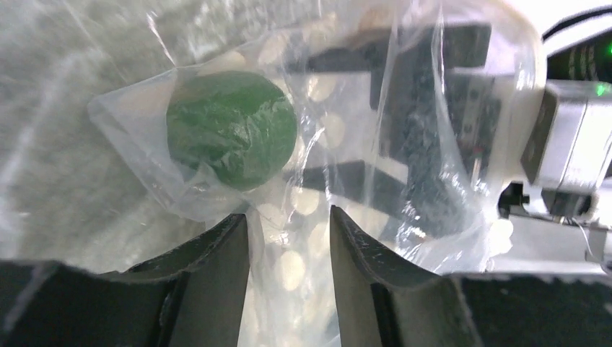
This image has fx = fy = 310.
Question: Is it a move to the right to line the TCP up with the green ball at column 230, row 116? Answer in JSON.
Answer: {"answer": false}

Question: How far in the gripper's pointing direction does the green ball at column 230, row 116 lie beyond the fingertips (metres)? Answer in JSON.
Answer: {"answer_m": 0.051}

